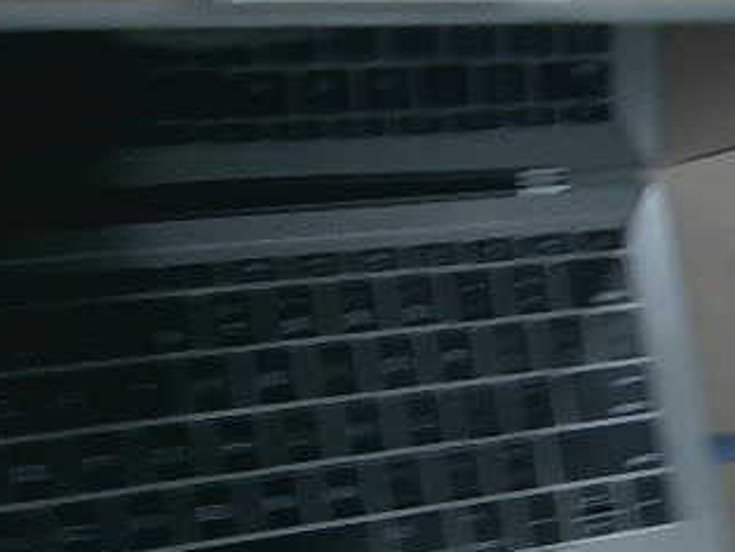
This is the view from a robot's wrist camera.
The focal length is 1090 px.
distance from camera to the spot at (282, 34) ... 0.137 meters
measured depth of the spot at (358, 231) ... 0.346 meters
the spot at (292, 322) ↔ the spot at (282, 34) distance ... 0.206 meters
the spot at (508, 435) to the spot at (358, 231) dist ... 0.080 meters
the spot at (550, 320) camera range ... 0.352 meters
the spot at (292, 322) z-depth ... 0.338 meters
